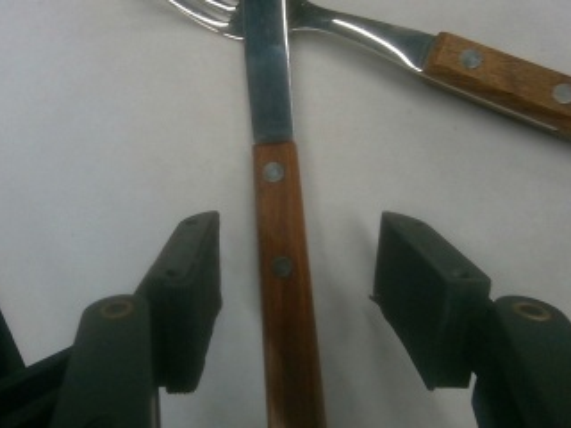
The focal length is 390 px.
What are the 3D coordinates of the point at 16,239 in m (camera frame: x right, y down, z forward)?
(-0.091, 0.009, 0.125)

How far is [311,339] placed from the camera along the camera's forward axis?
0.11 m

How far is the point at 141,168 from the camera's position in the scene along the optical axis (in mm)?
126

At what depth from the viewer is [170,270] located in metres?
0.07

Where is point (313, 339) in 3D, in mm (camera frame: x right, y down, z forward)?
(8, 36, 111)

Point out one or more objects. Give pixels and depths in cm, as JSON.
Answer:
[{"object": "knife", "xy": [282, 268], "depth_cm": 10.5}]

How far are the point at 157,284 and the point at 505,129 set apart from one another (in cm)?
11.2

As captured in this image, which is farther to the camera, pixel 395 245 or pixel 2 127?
pixel 2 127

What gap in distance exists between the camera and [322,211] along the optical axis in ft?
0.40

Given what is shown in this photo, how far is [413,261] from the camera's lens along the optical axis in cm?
8.0

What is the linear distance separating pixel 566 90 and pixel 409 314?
0.08 m

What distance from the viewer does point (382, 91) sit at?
0.414 ft

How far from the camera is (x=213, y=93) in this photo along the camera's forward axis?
0.422ft

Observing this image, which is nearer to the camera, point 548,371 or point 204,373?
point 548,371

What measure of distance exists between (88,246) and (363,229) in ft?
0.29

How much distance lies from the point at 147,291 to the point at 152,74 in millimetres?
90

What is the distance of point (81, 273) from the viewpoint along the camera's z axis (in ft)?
0.40
